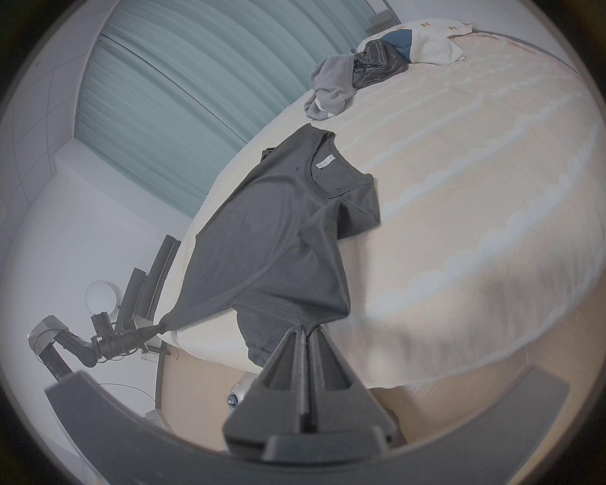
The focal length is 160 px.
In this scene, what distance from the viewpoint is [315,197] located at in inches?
8.21

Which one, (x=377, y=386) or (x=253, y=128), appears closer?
(x=377, y=386)

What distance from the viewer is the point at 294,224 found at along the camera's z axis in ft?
0.695

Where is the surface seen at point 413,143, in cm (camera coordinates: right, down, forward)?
(13.2, -11.8, 15.3)

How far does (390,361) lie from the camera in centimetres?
9.1

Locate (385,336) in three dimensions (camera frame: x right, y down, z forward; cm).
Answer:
(5.9, 6.6, 9.9)

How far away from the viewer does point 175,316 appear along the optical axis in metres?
0.345

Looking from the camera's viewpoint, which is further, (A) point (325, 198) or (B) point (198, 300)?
(B) point (198, 300)

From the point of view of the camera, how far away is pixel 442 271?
0.090 meters

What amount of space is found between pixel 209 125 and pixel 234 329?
6.220 feet

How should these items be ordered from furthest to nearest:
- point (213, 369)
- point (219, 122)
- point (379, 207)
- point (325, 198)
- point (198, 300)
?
point (219, 122) → point (213, 369) → point (198, 300) → point (325, 198) → point (379, 207)

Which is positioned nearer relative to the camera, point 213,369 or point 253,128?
point 213,369

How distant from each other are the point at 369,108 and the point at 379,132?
11.6cm

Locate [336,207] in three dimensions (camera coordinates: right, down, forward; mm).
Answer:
(34, -34, 156)

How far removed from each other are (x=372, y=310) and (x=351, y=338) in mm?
27

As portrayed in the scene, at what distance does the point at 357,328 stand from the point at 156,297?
2.443m

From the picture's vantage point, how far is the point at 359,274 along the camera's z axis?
0.436ft

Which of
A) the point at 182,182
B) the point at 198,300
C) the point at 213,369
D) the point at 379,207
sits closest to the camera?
the point at 379,207

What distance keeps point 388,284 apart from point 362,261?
1.23 inches

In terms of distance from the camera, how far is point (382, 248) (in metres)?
0.131

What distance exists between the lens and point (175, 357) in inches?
50.46

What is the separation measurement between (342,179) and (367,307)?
6.08 inches

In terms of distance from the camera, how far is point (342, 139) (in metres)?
0.257
